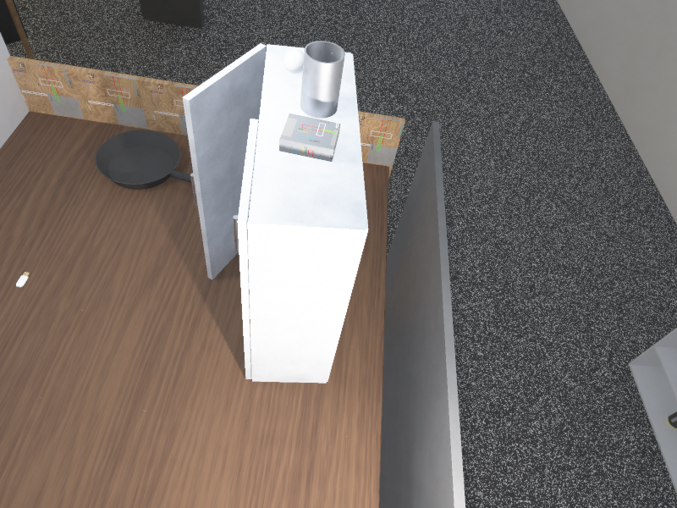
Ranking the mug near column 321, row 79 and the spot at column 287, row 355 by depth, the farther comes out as the spot at column 287, row 355.
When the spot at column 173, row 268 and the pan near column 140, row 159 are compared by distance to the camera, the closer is the spot at column 173, row 268.
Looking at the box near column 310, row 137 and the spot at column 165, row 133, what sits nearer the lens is the box near column 310, row 137.
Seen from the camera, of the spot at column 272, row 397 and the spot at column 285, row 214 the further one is the spot at column 272, row 397.
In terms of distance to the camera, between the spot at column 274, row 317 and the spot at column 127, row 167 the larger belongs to the spot at column 127, row 167.
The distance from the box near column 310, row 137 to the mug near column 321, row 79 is 0.102 m.
